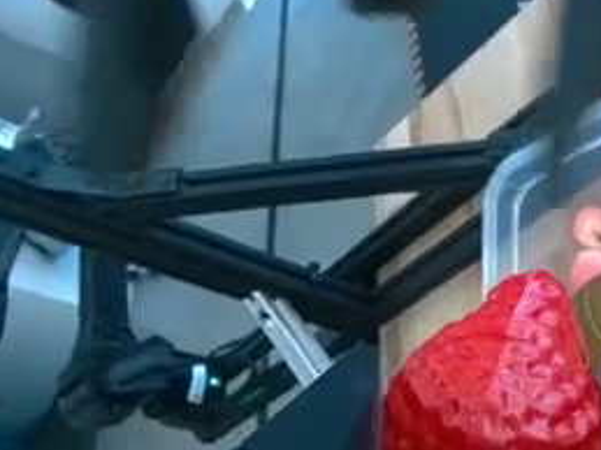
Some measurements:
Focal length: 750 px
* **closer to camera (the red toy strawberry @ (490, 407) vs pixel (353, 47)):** red toy strawberry @ (490, 407)
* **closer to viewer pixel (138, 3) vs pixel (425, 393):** pixel (425, 393)
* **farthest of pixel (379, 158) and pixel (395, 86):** pixel (395, 86)
